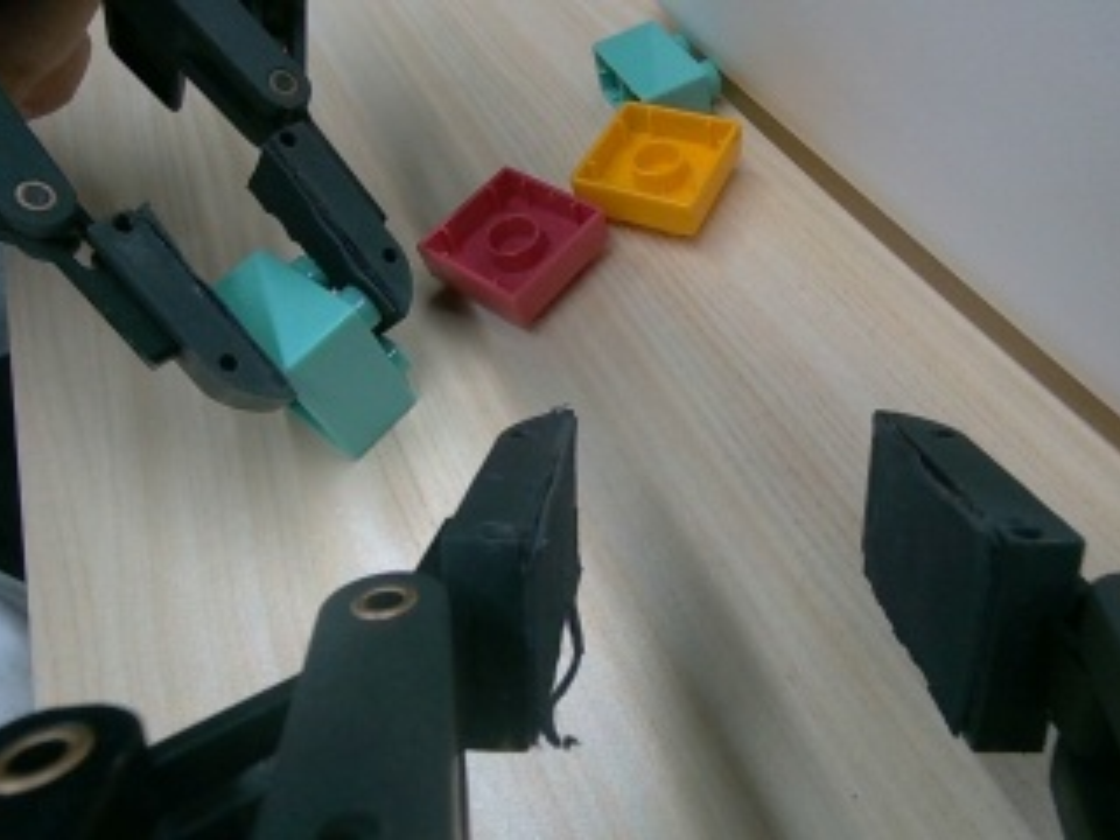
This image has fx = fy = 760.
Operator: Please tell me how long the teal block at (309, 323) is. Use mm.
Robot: 43mm
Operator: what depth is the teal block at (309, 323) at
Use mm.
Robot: 142mm
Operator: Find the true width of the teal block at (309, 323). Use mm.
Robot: 21mm
